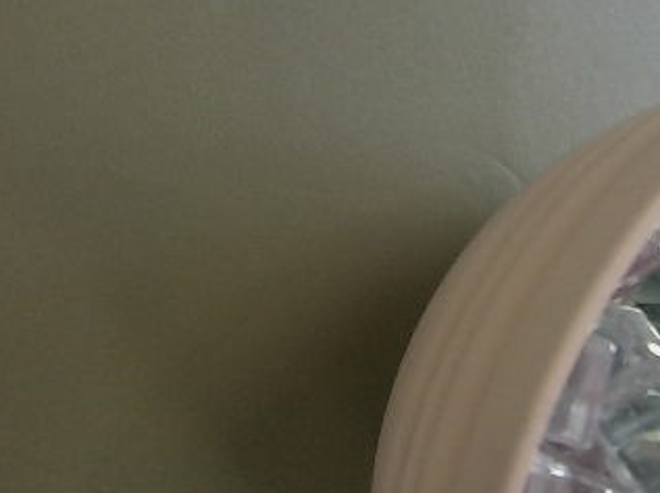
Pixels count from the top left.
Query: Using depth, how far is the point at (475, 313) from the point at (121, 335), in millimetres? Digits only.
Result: 86
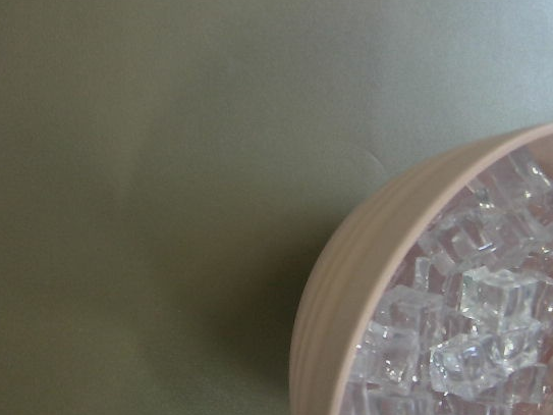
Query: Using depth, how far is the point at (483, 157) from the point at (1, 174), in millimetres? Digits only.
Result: 172
